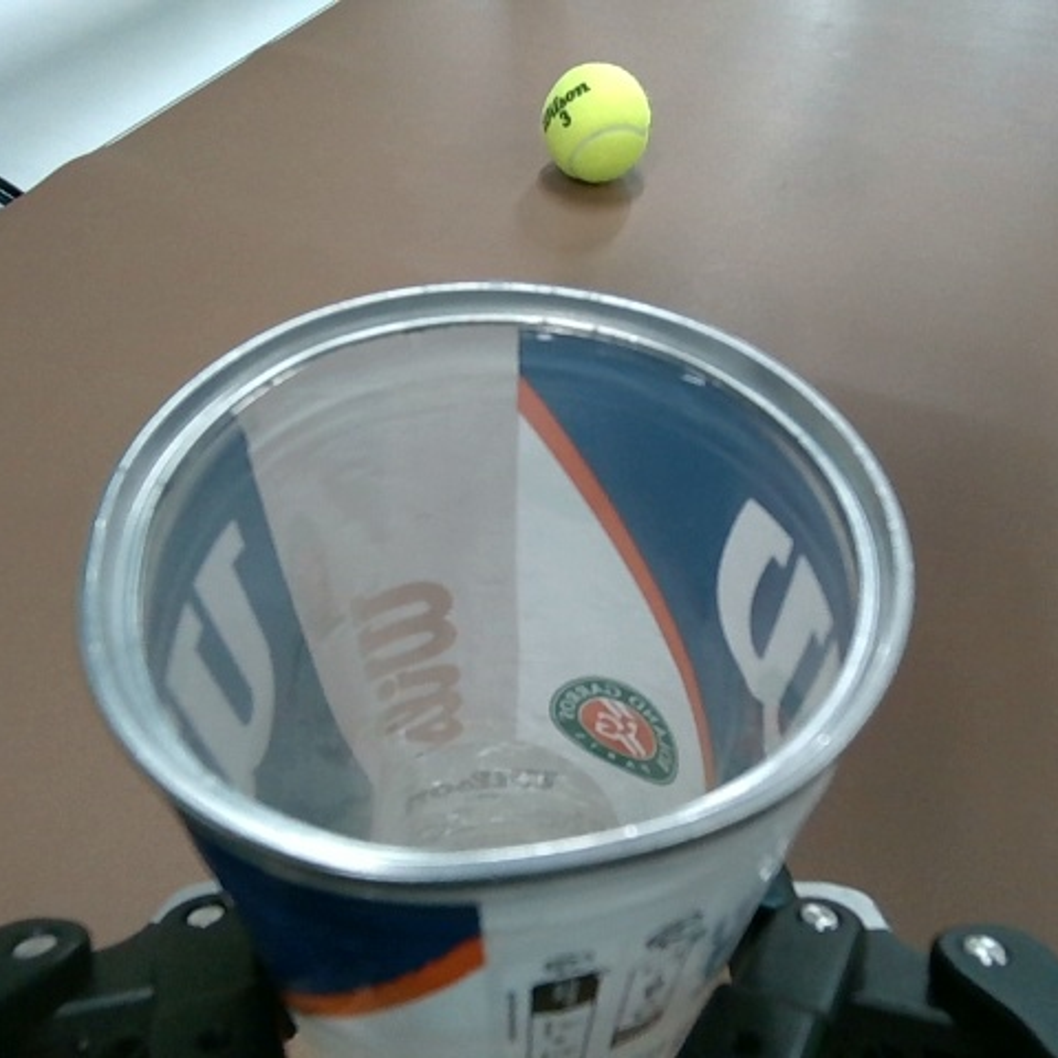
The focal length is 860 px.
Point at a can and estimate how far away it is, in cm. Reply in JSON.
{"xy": [501, 594], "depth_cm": 14.3}
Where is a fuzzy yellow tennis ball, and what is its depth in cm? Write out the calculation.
Position in the image: (598, 109)
Opposite edges: (596, 62), (596, 181)
Span in the image = 181 - 62 = 119 px
True span ≈ 6.7 cm
Depth = focal length × true span / span in the image = 860 × 6.7 / 119 = 48.4 cm
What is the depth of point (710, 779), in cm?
14.7
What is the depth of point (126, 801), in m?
0.27
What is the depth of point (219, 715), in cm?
10.1
